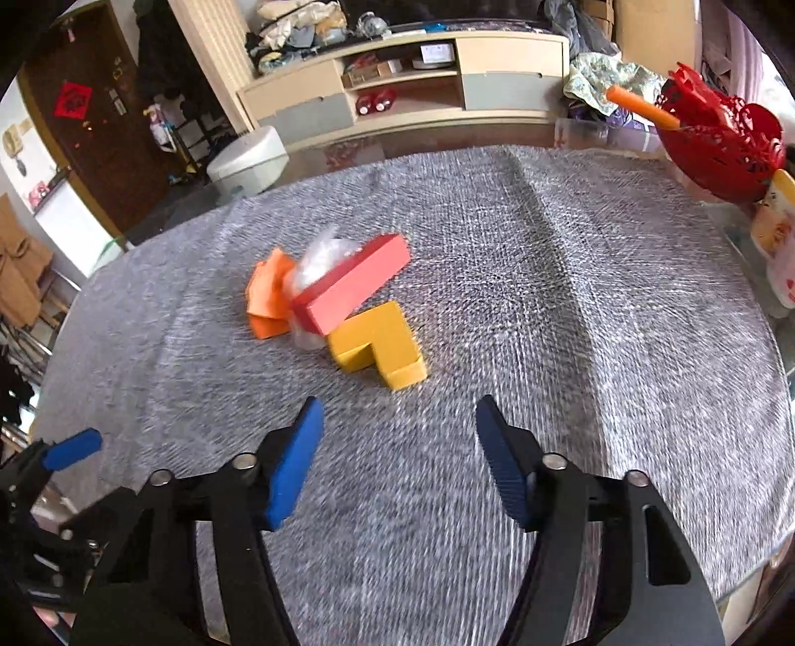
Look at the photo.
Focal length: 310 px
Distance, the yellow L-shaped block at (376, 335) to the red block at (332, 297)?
0.030 m
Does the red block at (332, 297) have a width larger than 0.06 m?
No
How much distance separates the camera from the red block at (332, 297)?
0.152 m
